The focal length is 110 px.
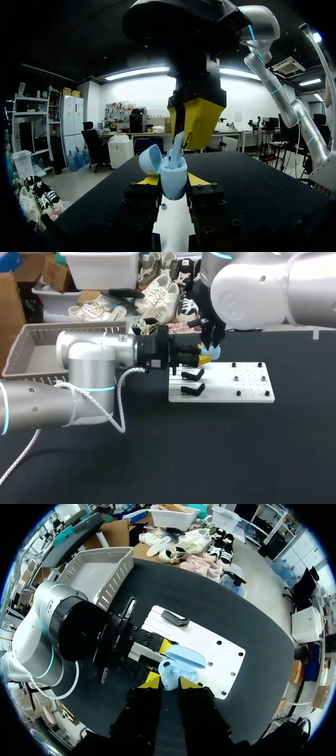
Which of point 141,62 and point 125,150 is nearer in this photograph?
point 125,150

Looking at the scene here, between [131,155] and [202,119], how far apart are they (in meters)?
2.432

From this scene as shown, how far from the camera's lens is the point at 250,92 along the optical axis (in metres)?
2.995

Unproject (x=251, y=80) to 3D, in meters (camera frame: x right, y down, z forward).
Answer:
(2.741, -1.843, 2.988)

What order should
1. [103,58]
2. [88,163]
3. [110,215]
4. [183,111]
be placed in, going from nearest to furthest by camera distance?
[183,111] < [110,215] < [88,163] < [103,58]

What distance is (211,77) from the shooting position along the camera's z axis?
0.067m

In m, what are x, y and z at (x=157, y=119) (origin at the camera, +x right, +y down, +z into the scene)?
(-0.515, -0.356, 3.055)

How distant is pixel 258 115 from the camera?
9.828 ft

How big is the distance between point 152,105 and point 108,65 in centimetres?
210.0

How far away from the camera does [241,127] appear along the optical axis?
2460mm

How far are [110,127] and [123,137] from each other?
54.92 inches

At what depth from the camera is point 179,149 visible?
0.293 feet

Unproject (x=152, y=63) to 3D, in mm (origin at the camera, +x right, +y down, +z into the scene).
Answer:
(-660, -1950, 2678)

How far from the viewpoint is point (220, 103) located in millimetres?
71

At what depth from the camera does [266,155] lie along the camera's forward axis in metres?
2.074

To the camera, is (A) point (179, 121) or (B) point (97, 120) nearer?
(A) point (179, 121)

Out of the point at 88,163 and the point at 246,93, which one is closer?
the point at 88,163

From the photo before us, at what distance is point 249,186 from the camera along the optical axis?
0.840 ft

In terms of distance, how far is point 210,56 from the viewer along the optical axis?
6.8cm

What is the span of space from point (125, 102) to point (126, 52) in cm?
159.6

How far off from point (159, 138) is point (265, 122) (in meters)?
2.800

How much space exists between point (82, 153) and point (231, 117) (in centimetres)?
429.0

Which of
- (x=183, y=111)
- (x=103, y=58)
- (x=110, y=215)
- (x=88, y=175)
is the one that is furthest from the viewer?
(x=103, y=58)
